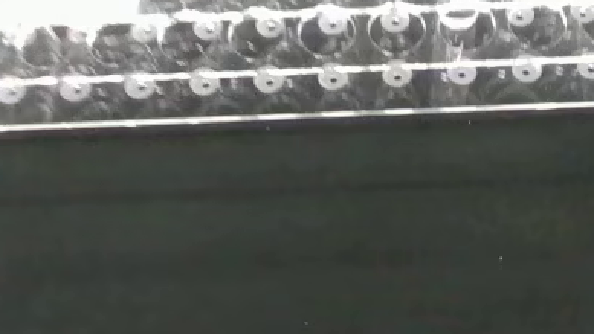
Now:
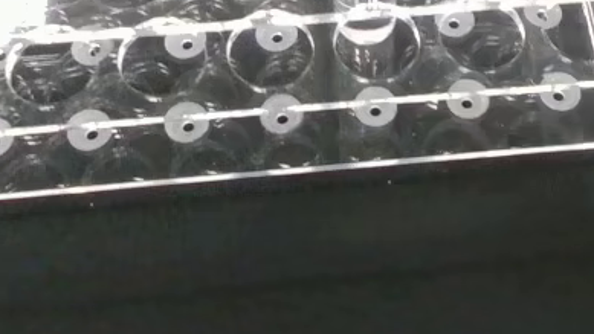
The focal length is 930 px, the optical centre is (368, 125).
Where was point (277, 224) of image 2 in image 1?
[391, 147]
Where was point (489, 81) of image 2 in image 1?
[542, 55]
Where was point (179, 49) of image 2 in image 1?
[328, 27]
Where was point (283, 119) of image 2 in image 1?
[397, 77]
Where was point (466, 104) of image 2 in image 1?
[525, 72]
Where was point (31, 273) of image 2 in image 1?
[229, 170]
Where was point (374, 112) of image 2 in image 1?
[461, 75]
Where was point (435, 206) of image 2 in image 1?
[500, 140]
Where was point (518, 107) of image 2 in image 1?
[562, 75]
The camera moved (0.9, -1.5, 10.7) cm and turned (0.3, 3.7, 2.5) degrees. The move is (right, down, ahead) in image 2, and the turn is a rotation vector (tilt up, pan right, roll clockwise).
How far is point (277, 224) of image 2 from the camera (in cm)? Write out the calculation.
Match in image 1: (391, 147)
Lens distortion: small
Without the rotation = (391, 147) rotated by (-0.3, -3.7, -2.5) degrees = (332, 152)
Parallax in y = 152 − 224 = -72 px
Pixels from centre = 152 − 125 = 27 px
Depth = (focal length × move down − pixels from centre × move ahead) ÷ parallax = (930 × (-1.5) − 27 × 10.7) ÷ (-72) = (-1395 − 288.9) ÷ (-72) = -1683.9 ÷ (-72) = 23.4 cm
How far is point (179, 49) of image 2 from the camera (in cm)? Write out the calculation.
Match in image 1: (328, 27)
Lens distortion: small
Without the rotation = (328, 27) rotated by (-0.3, -3.7, -2.5) degrees = (263, 35)
Parallax in x = 263 − 179 = 84 px
Pixels from centre = 263 − 368 = -105 px
Depth = (focal length × move right − pixels from centre × move ahead) ÷ parallax = (930 × 0.9 − (-105) × 10.7) ÷ 84 = (837 − (-1123.5)) ÷ 84 = 1960.5 ÷ 84 = 23.3 cm
